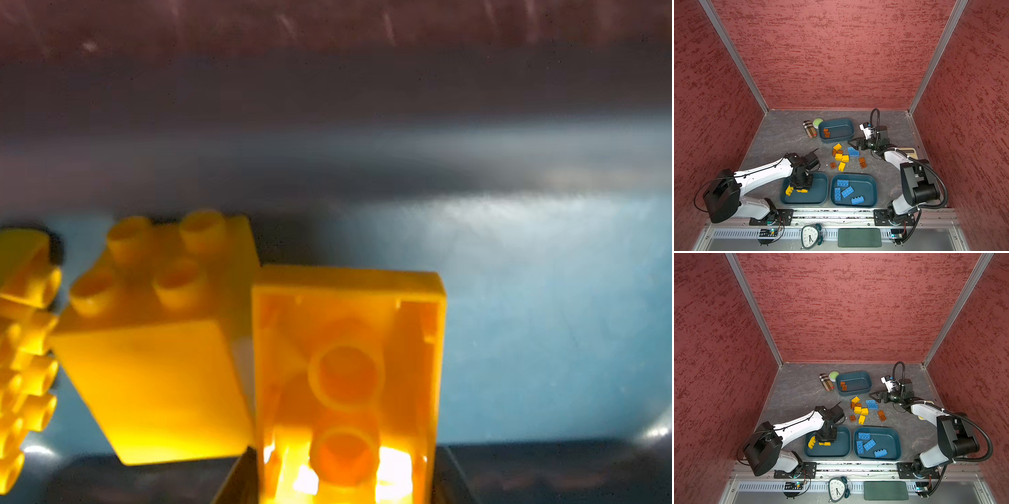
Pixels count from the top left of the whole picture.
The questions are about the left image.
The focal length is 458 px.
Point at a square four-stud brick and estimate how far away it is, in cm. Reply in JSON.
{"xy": [158, 372], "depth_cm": 8.6}
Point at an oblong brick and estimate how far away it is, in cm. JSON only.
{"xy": [344, 372], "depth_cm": 7.9}
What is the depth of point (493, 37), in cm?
9.0
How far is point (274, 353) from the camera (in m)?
0.080
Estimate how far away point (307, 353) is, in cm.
8.0
